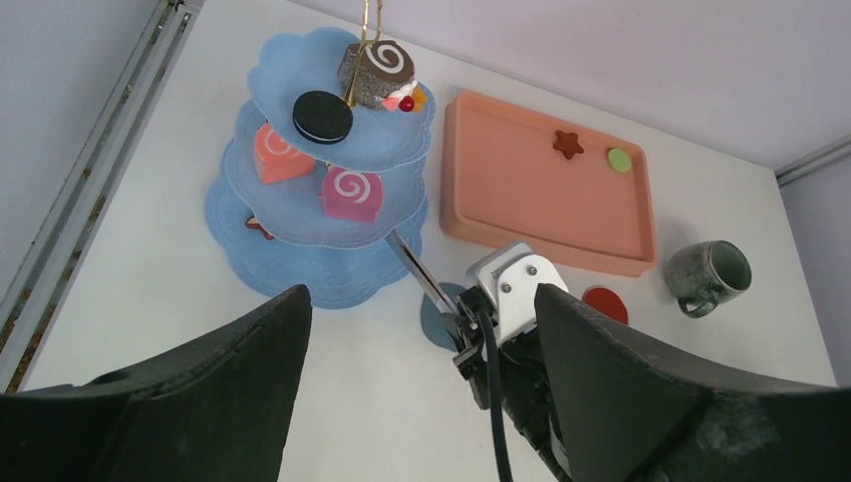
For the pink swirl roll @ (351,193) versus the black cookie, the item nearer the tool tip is the black cookie.
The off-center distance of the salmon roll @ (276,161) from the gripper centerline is 138 mm to the left.
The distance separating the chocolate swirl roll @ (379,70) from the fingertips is 253 mm.
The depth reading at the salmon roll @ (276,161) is 398 mm.
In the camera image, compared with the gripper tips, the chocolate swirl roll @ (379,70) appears higher.
